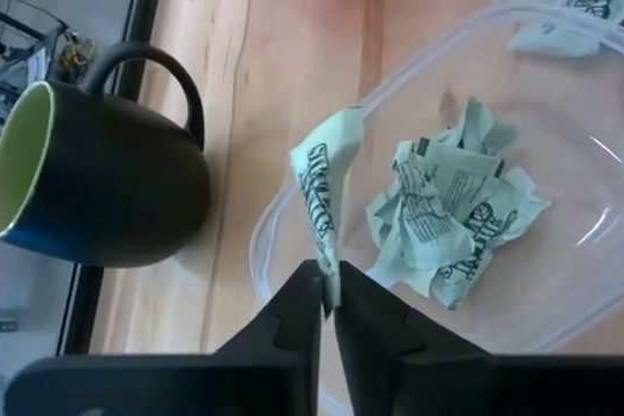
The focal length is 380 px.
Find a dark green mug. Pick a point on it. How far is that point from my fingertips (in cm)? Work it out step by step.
Where the fingertips would meet: at (326, 277), depth ≈ 11.0 cm
Dark green mug: at (97, 186), depth ≈ 18.4 cm
Ahead = object depth − fingertip depth = 18.4 − 11.0 = 7.4 cm
Right of the fingertips ≈ -10.6 cm
Down from the fingertips ≈ -3.1 cm
Total distance = √(ahead² + right² + down²) = √(7.4² + (-10.6)² + (-3.1)²) = 13.3 cm
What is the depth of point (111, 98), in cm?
20.6
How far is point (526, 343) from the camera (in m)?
0.14
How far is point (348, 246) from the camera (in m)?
0.19
